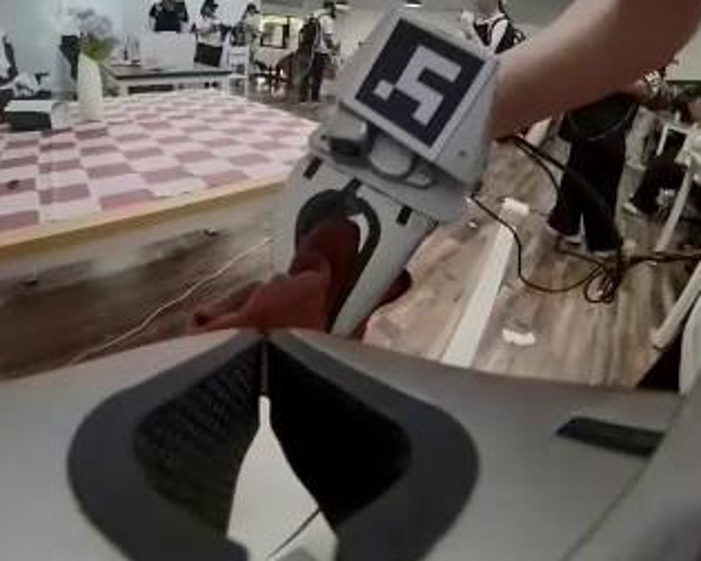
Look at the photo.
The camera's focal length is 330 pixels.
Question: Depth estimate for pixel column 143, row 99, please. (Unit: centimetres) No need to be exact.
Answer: About 88 centimetres

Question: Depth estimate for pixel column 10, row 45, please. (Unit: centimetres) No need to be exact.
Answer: About 137 centimetres

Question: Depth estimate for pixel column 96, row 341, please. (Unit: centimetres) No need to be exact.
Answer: About 94 centimetres

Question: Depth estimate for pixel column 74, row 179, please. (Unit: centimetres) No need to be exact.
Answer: About 42 centimetres

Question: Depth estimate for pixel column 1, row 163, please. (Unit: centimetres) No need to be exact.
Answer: About 39 centimetres

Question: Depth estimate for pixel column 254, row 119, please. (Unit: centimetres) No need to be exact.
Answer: About 84 centimetres

